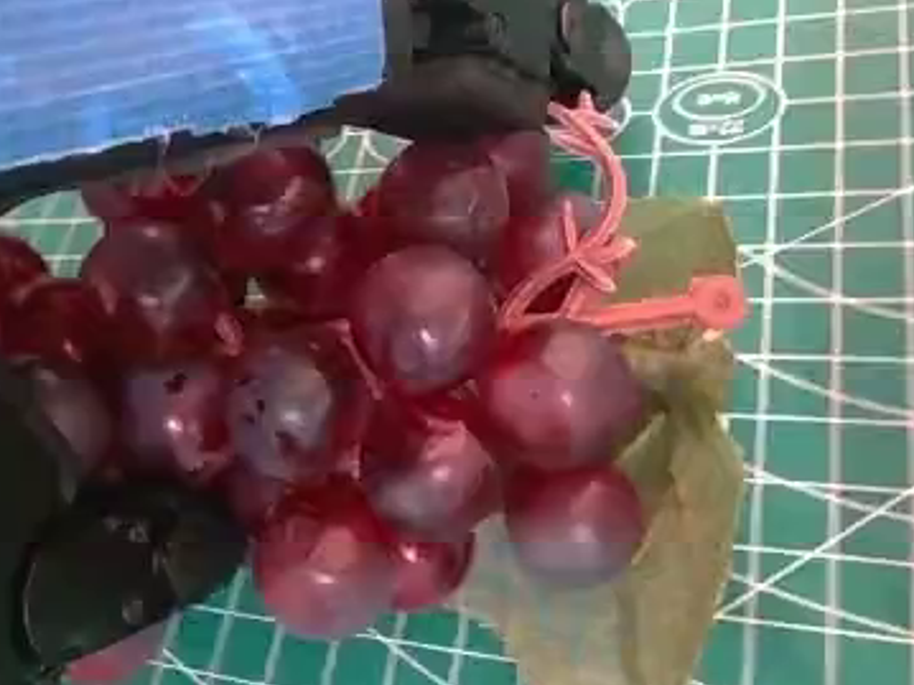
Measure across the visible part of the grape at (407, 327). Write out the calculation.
Physical size ≈ 1.6 cm
Edge pixels: (364, 352), (485, 283)
Apparent size = √((485 − 364)² + (352 − 283)²) = 139 px
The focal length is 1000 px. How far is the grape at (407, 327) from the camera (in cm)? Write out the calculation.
Distance = focal length × physical size ÷ apparent size = 1000 × 1.6 ÷ 139 = 11.5 cm
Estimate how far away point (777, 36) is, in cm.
18.1
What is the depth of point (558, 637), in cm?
12.6
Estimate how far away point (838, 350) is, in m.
0.144
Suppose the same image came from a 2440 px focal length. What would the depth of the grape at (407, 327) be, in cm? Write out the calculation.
Distance = focal length × physical size ÷ apparent size = 2440 × 1.6 ÷ 139 = 28.1 cm
